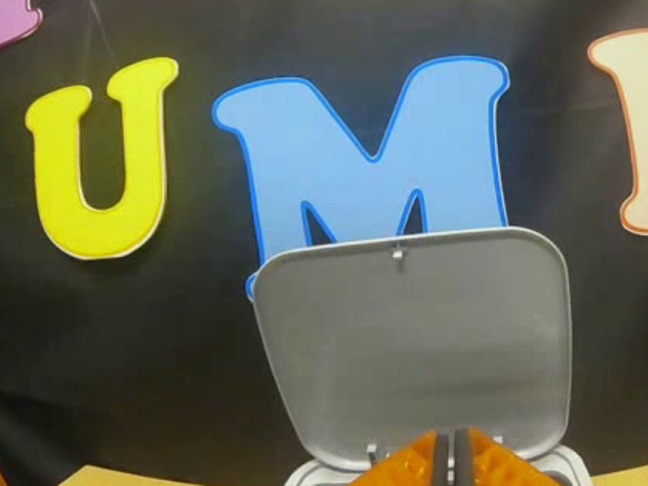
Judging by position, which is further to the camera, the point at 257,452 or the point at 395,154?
the point at 257,452

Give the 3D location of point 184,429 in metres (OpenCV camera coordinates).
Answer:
(-0.218, 0.304, 0.664)

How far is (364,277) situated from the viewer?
28.5cm

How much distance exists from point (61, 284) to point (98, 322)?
0.089 m

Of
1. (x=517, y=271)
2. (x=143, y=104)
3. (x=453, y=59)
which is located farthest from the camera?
(x=143, y=104)

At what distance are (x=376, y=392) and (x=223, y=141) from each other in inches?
16.02

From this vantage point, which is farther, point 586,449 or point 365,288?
point 586,449

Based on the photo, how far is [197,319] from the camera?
62.9 centimetres

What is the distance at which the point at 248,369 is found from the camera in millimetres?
625

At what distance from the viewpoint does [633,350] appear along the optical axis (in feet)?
1.735

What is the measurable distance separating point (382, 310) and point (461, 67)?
15.00 inches

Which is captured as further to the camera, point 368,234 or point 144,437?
point 144,437

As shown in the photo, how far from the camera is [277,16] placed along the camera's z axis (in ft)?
1.864

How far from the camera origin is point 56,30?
0.652 m

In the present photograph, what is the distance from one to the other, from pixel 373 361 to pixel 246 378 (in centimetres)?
37.1

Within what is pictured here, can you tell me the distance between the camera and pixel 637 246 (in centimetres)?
51.4

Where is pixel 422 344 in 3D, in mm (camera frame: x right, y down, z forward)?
(58, 71, 293)

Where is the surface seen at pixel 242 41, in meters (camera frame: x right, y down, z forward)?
(-0.117, -0.284, 0.580)

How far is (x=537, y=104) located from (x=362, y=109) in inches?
8.10

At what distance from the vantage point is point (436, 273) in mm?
275

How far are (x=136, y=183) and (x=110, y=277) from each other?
0.151 m

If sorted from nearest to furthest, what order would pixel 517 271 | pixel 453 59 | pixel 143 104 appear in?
1. pixel 517 271
2. pixel 453 59
3. pixel 143 104

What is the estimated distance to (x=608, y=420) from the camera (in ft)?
1.796
